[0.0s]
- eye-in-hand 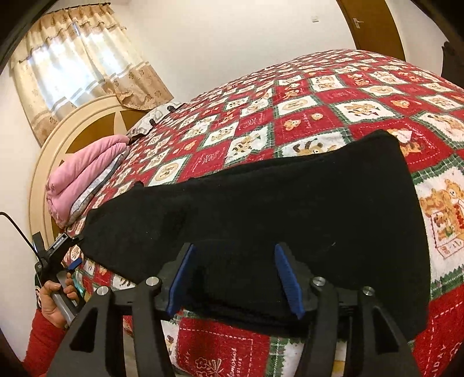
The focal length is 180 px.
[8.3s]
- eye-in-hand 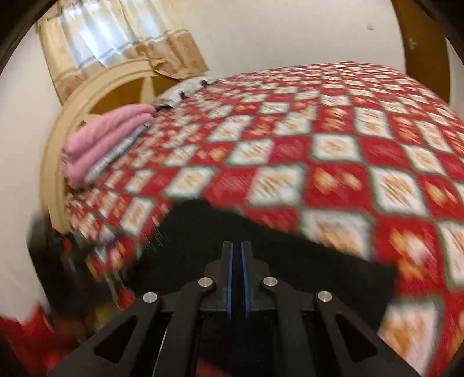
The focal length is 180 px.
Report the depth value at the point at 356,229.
roughly 0.162m
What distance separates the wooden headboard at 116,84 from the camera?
roughly 0.858m
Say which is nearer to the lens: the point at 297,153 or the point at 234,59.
the point at 297,153
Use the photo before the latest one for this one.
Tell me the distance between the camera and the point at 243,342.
roughly 0.095m
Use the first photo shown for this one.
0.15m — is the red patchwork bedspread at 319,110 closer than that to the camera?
no
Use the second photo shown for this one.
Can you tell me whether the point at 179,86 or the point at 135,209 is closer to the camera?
the point at 135,209
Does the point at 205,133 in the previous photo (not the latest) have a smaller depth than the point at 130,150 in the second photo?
yes
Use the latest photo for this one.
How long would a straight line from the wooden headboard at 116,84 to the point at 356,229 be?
roughly 1.463m
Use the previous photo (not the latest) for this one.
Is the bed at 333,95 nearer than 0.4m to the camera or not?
yes
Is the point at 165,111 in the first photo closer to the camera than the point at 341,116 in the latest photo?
no
